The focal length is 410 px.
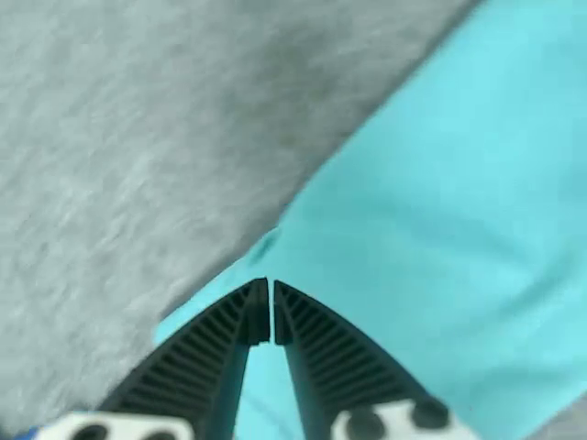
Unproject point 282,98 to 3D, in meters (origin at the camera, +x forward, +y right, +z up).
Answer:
(0.197, -0.005, 0.058)

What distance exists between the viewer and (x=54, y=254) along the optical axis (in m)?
0.221

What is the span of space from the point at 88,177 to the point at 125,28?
0.077m

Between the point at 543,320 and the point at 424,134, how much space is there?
0.099 meters

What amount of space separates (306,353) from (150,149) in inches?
5.91

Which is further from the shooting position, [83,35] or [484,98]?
[83,35]

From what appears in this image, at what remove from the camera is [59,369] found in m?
0.225

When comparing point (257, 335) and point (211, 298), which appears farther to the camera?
point (211, 298)

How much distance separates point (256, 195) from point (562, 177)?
137 millimetres

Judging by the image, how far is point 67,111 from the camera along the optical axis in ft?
0.704

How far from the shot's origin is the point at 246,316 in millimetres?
112

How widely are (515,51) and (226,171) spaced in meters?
0.140

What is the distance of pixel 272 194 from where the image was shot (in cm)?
20.1

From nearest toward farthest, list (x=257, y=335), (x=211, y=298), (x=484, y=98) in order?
(x=257, y=335) < (x=484, y=98) < (x=211, y=298)

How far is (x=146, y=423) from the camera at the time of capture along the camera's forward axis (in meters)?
0.070

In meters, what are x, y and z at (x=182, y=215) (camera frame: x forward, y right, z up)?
(0.208, -0.055, 0.003)

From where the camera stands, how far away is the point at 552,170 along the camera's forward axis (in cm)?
18.1

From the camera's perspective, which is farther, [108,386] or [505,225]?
[108,386]

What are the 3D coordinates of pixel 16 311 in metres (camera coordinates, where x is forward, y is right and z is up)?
(0.227, -0.151, -0.049)

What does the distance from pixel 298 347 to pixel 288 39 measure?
0.150 metres

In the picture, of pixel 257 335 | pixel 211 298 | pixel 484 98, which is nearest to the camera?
pixel 257 335

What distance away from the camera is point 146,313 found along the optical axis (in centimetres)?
21.5

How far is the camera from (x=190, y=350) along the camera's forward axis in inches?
3.75
